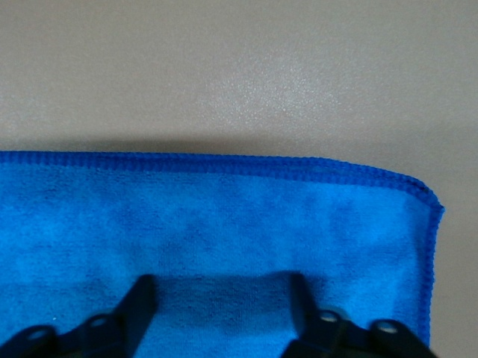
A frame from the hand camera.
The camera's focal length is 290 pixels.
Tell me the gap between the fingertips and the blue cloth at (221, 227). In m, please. 0.045 m
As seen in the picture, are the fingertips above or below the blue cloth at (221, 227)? below
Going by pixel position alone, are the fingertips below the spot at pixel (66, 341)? no
